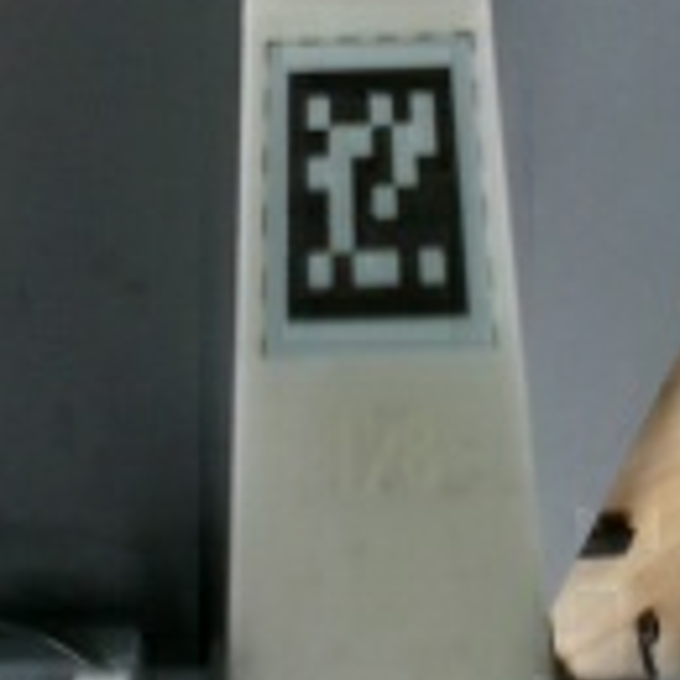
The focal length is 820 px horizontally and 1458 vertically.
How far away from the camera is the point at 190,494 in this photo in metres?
0.424

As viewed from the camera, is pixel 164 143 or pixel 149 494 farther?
pixel 149 494

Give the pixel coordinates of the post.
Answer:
(374, 185)

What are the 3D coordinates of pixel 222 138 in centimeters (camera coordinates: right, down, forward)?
(-4.3, -4.1, 30.0)

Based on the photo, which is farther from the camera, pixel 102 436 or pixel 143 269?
pixel 102 436

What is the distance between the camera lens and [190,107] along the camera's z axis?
0.955ft

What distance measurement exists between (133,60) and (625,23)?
171 mm

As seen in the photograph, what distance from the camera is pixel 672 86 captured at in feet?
1.013

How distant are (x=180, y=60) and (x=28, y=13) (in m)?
0.049

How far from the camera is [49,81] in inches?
11.00

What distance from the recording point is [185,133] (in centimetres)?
29.7

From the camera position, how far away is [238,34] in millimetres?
276

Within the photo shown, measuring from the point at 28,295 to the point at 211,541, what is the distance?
0.488ft

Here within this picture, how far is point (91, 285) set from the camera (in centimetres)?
33.6

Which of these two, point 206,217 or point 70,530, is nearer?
point 206,217

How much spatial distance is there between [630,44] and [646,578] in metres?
2.607

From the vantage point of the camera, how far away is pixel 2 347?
1.149ft

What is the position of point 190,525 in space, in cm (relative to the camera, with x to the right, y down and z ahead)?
(-7.9, 5.6, 44.1)
